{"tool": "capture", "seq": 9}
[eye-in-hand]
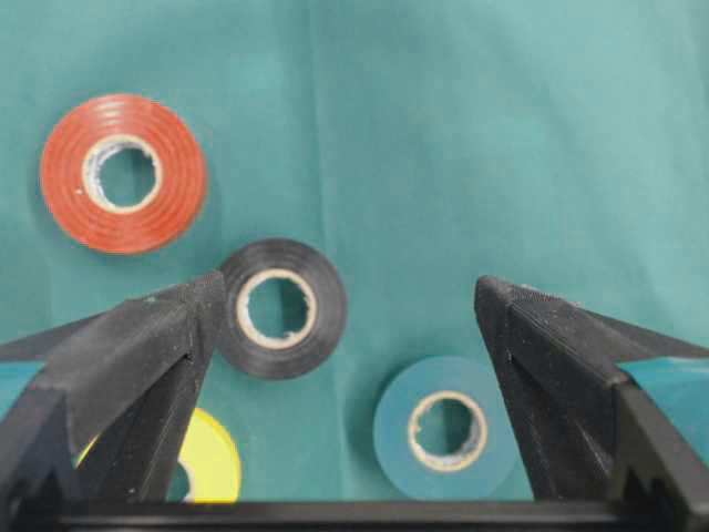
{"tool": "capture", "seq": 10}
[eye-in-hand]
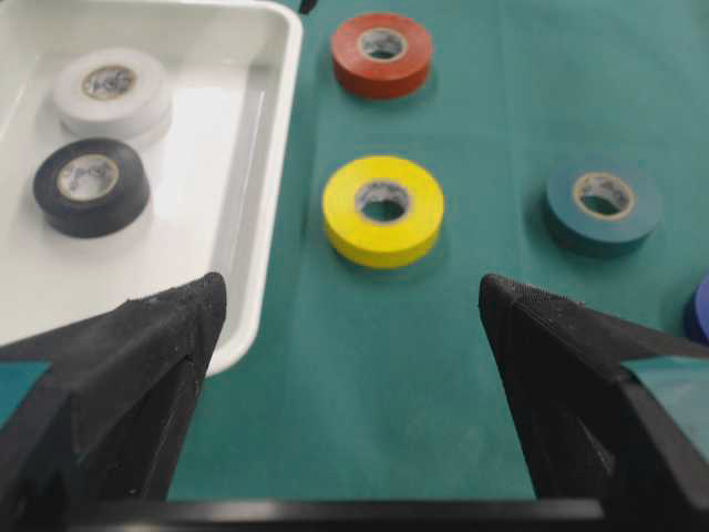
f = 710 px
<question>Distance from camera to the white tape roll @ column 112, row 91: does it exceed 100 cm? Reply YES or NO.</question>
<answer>NO</answer>
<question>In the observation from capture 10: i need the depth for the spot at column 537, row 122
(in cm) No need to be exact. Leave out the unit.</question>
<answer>50</answer>
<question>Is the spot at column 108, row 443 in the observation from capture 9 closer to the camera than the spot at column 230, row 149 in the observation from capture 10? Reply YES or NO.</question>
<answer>YES</answer>
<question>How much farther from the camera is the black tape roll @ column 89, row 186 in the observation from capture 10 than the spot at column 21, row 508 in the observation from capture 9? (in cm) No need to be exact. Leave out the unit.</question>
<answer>37</answer>
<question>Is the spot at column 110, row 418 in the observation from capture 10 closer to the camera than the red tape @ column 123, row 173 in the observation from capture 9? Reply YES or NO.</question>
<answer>YES</answer>
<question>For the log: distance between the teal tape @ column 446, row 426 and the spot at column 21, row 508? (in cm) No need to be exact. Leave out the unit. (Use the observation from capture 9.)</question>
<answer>29</answer>
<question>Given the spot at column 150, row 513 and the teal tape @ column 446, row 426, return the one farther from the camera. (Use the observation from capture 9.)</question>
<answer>teal tape @ column 446, row 426</answer>
